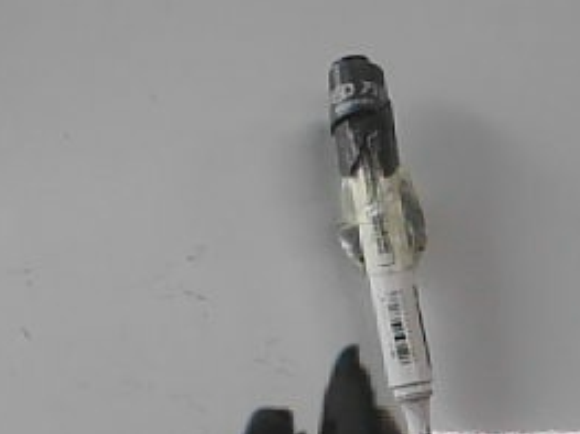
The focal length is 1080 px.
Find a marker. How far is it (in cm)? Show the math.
Position in the image: (380, 212)
Edge pixels: (368, 61), (396, 399)
Apparent span = √((396 − 368)² + (399 − 61)²) = 339 px
Physical span ≈ 11.1 cm
Depth = focal length × physical span ÷ apparent span = 1080 × 11.1 ÷ 339 = 35.4 cm
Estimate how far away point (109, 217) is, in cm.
37.4
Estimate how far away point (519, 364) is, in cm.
36.5
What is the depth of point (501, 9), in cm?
39.6
